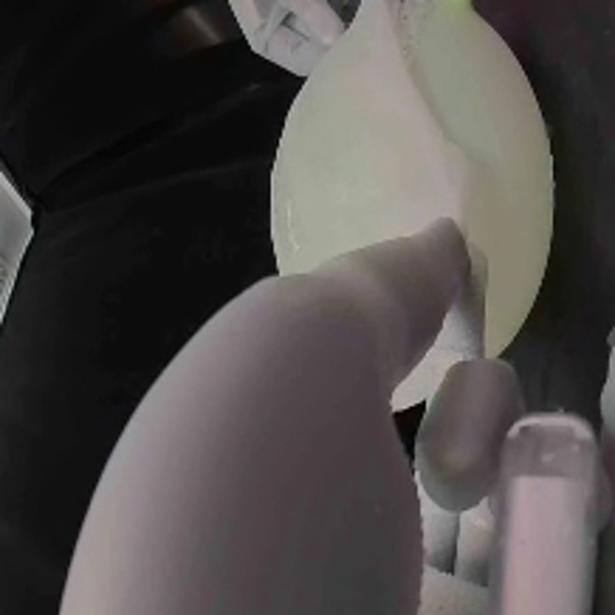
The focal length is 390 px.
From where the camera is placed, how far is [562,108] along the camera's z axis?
168mm

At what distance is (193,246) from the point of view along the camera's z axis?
2.902ft

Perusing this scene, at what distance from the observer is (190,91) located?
1.03m

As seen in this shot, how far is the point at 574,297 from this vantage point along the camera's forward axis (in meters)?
0.18

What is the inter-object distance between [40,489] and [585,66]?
1096 millimetres

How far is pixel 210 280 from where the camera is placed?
32.41 inches

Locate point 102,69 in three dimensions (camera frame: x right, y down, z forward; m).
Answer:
(-0.588, -0.547, 0.967)

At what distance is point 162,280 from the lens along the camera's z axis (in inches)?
34.63

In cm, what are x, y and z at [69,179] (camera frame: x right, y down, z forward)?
(-81.0, -36.5, 117.9)

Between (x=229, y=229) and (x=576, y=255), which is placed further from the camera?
(x=229, y=229)

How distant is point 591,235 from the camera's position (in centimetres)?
16.0

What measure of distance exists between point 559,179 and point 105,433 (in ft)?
2.83

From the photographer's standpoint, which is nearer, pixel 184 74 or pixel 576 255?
pixel 576 255

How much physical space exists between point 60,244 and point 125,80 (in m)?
0.45

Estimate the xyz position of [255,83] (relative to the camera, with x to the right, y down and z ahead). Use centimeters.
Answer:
(-15.8, -50.3, 103.1)

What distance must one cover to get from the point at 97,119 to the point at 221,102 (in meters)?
0.39

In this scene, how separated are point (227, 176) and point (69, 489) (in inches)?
26.97

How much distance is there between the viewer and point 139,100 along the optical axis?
3.404 ft

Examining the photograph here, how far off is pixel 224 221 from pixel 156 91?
1.453 ft

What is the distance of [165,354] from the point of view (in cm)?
78.6

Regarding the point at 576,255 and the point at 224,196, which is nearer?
the point at 576,255

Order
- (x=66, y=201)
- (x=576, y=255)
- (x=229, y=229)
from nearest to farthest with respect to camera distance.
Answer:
(x=576, y=255), (x=229, y=229), (x=66, y=201)

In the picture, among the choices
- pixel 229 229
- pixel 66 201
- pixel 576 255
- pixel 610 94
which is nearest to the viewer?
pixel 610 94
